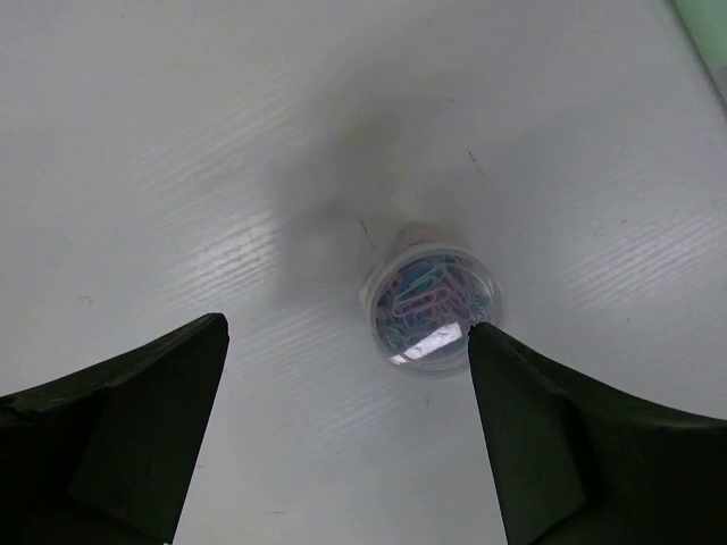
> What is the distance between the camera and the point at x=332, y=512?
27.8 cm
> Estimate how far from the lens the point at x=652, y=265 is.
23.9 cm
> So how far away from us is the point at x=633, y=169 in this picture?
22.5 cm
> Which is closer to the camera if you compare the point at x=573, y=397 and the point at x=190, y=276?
the point at x=573, y=397
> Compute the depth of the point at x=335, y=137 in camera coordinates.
21.9 cm
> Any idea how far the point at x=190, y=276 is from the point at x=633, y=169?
23.6 cm
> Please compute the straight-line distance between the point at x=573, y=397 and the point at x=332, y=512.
24.1 cm
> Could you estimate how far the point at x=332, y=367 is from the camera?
25.1 cm
